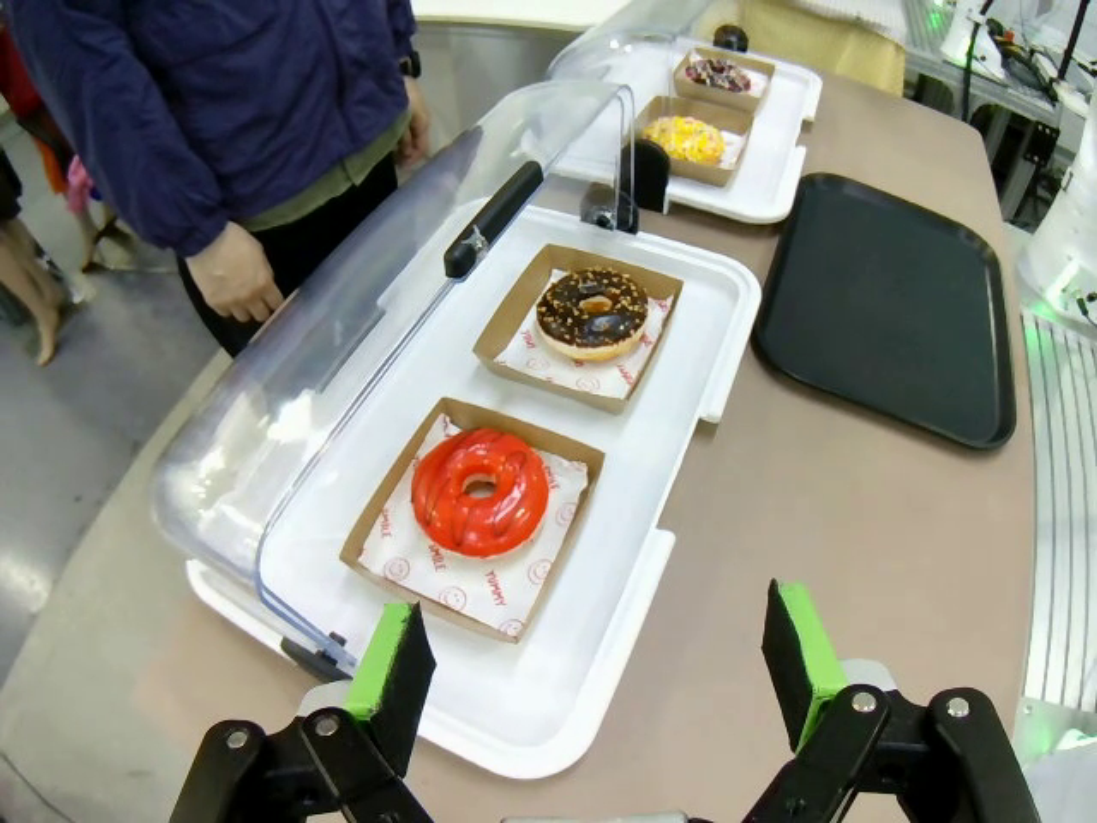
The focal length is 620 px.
> For my lab report, what is the width of the red-glazed donut? Tell me briefly.
Maybe 9.0 centimeters.
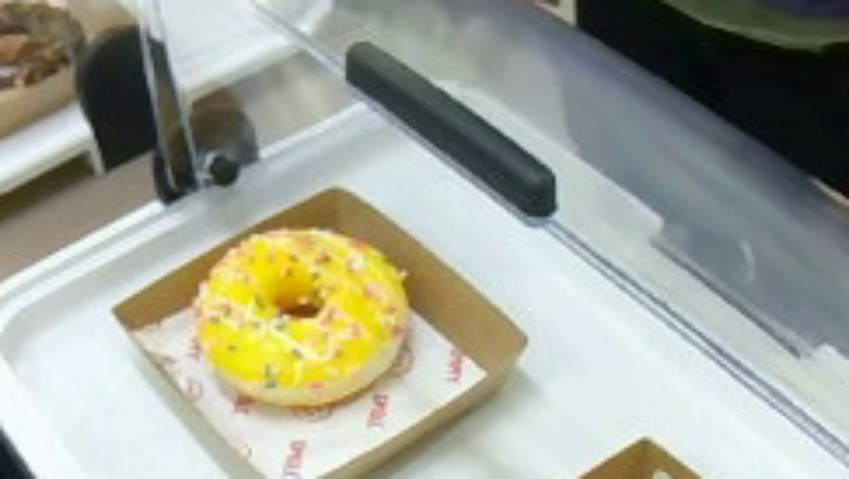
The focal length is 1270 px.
> For my lab report, what is the width of the yellow donut? Tell me briefly.
Maybe 9.4 centimeters.
